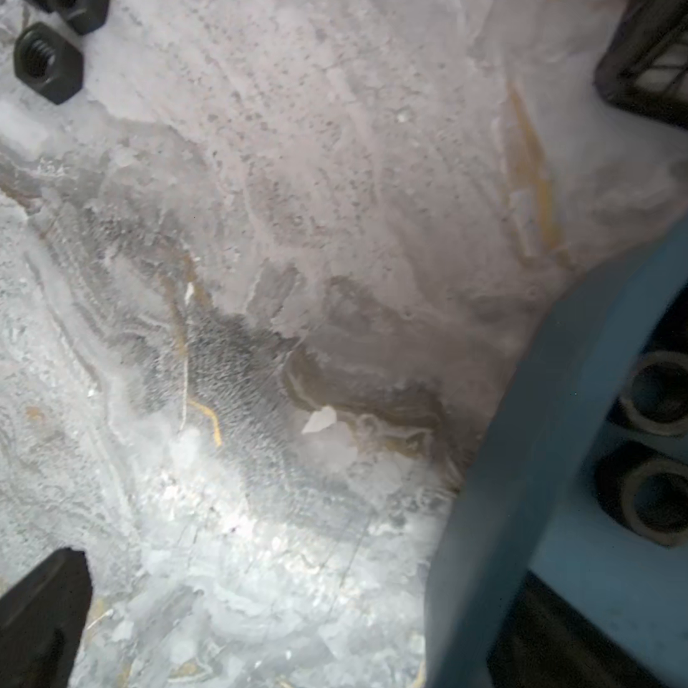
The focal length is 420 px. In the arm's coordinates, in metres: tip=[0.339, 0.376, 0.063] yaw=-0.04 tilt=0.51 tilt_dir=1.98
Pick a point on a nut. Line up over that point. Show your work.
Nut: pixel (46, 53)
Going straight down, the gripper lands at: (320, 489)
Error right in the picture ≈ -0.101 m
Error up in the picture ≈ 0.145 m
Picture right, in the arm's axes = (cos(yaw), sin(yaw)) = (cos(-0.04), sin(-0.04)) = (0.999, -0.040)
Picture up, in the arm's axes = (-sin(yaw), cos(yaw)) = (0.040, 0.999)
Move = error right × picture right + error up × picture up = -0.101 × (0.999, -0.040) + 0.145 × (0.040, 0.999) = (-0.095, 0.149) m
New position = tip + move = (0.339, 0.376) + (-0.095, 0.149) = (0.244, 0.525) m
Length of the move = √((-0.095)² + 0.149²) = 0.177 m
Lined up already (within 0.02 m)? 0.177 ≥ 0.02, so no
